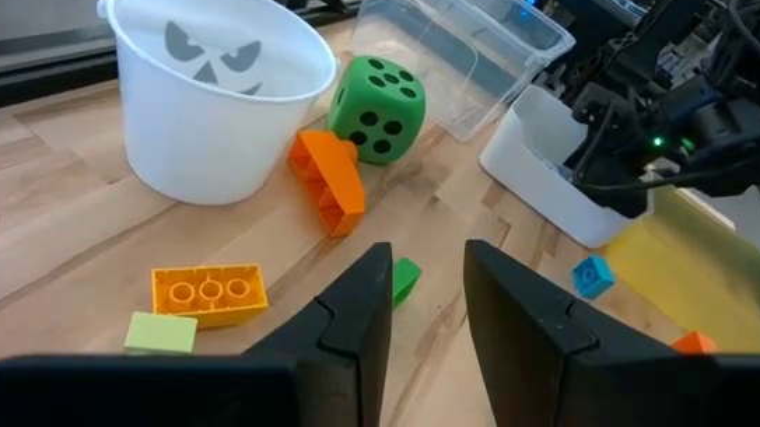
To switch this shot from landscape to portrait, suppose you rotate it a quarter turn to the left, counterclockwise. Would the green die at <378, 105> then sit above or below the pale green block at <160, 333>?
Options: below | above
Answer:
above
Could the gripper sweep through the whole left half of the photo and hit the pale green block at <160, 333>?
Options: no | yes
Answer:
yes
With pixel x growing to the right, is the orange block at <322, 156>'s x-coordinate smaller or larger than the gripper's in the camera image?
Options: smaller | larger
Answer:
smaller
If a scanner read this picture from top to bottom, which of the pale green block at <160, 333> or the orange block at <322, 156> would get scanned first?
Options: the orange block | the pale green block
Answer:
the orange block
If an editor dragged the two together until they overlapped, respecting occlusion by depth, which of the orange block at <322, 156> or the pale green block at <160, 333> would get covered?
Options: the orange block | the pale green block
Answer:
the orange block
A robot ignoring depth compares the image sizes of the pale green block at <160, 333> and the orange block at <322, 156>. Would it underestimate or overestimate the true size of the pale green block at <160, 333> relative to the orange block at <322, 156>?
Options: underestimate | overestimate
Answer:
overestimate
